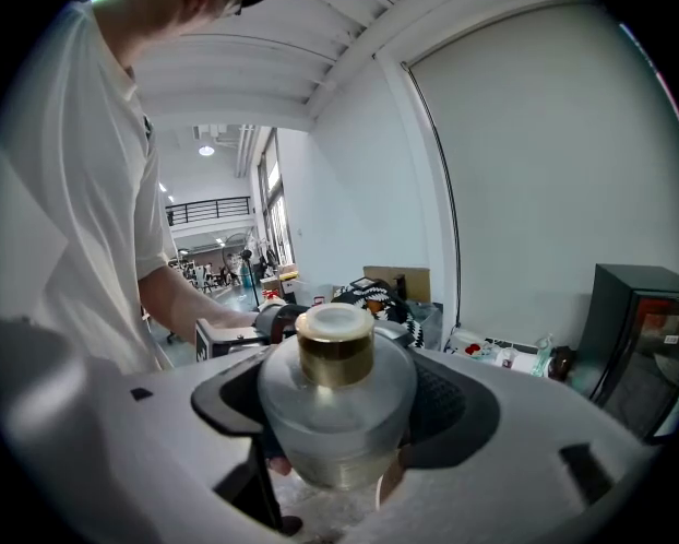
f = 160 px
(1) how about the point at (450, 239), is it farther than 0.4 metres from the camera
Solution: yes
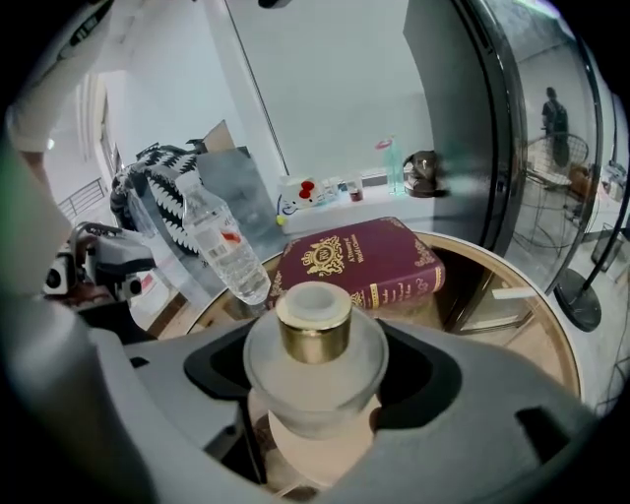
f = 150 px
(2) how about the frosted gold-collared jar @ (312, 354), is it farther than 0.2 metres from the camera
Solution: no
